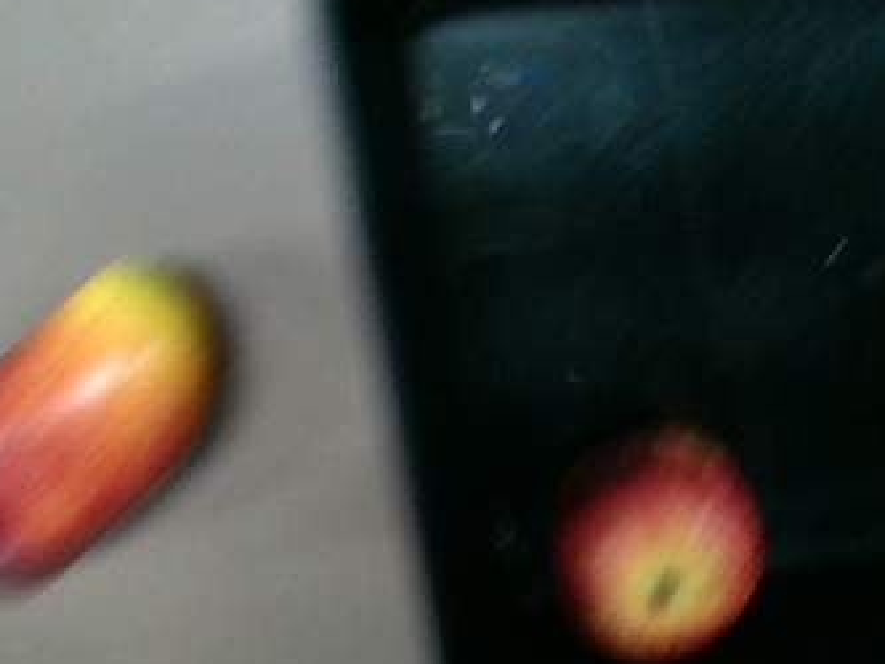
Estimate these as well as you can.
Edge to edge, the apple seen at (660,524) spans three inches.
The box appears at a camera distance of fourteen inches.
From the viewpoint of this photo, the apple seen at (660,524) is thirteen inches away.
